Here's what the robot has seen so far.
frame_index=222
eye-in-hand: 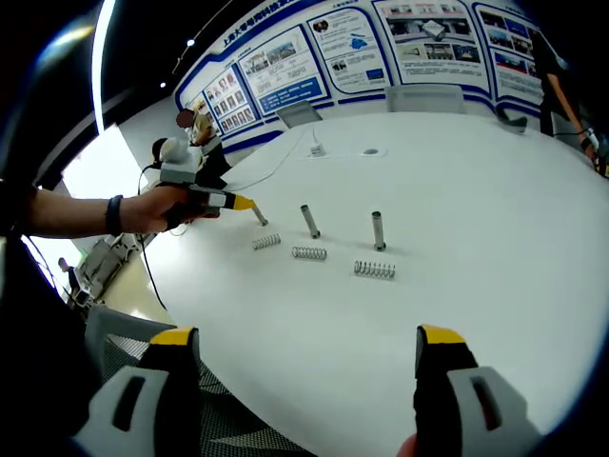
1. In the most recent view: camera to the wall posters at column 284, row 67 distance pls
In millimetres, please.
1807
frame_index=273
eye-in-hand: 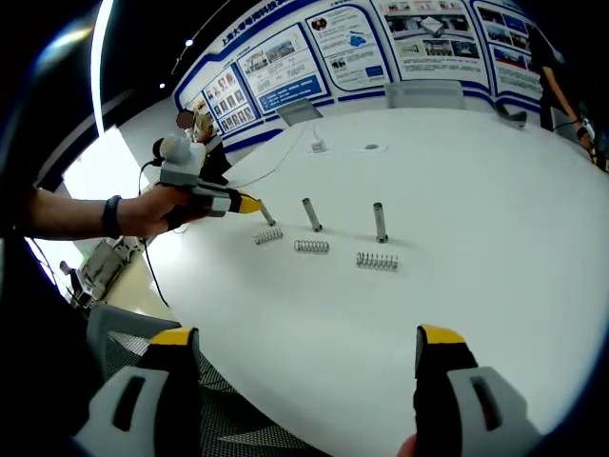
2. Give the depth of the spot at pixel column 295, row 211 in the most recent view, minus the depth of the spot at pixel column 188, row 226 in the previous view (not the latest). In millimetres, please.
-180
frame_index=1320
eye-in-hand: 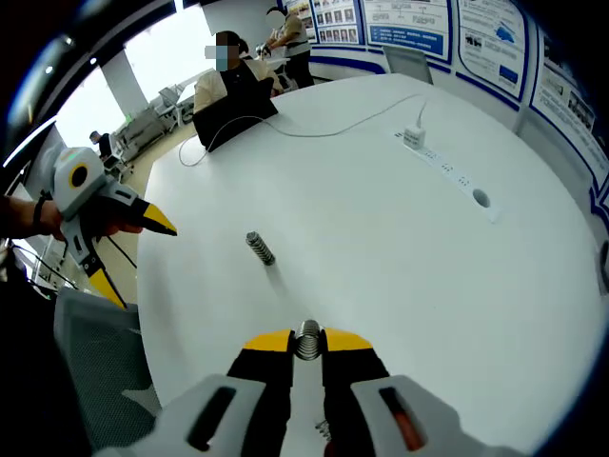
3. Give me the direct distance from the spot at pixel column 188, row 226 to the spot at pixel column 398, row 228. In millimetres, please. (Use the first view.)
599
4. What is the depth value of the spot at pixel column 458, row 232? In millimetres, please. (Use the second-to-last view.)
218
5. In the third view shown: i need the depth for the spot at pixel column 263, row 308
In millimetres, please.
213
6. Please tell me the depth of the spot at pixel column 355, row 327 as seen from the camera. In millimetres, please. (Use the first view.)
195
